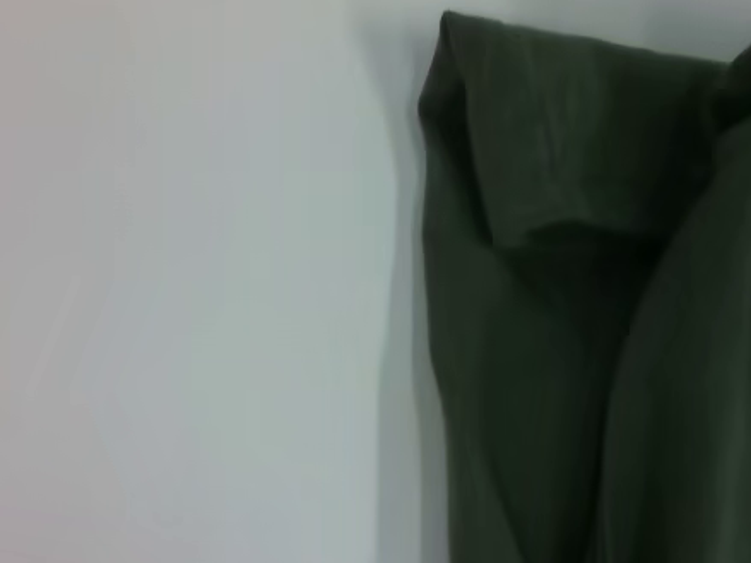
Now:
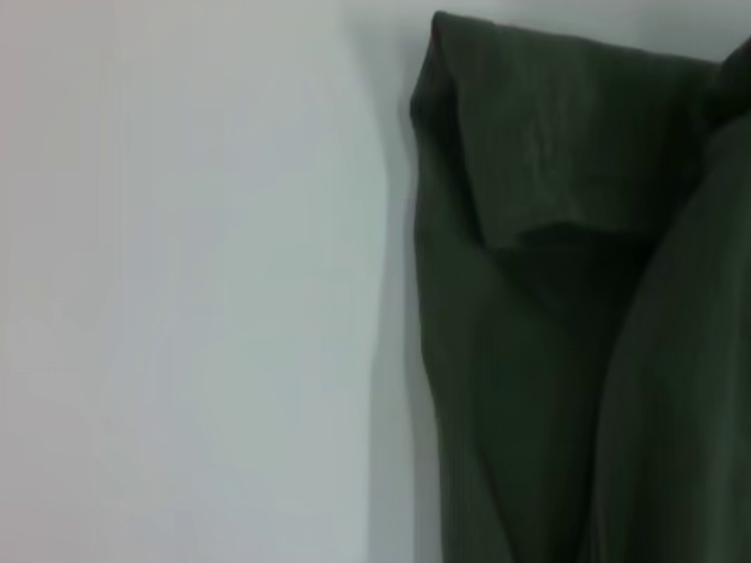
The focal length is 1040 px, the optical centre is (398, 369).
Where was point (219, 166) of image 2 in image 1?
[228, 164]
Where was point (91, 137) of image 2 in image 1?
[100, 135]
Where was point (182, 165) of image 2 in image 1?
[191, 162]
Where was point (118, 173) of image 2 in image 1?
[127, 171]
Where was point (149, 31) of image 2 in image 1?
[159, 29]
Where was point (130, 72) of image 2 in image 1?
[140, 70]
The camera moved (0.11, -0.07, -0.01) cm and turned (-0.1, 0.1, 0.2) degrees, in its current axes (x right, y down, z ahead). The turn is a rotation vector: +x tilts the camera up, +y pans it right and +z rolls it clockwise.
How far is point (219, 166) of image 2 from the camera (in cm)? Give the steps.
Match in image 1: (228, 164)
Lens distortion: small
With the camera's turn undone = (228, 164) rotated by (0.1, -0.1, -0.2) degrees = (225, 163)
Disparity in x = 225 − 219 = 6 px, too small to triangulate
Estimated depth ≈ 21.2 cm
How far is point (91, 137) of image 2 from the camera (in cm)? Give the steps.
Match in image 1: (100, 135)
Lens distortion: small
With the camera's turn undone = (100, 135) rotated by (0.1, -0.1, -0.2) degrees = (97, 134)
Disparity in x = 97 − 91 = 6 px, too small to triangulate
Estimated depth ≈ 20.4 cm
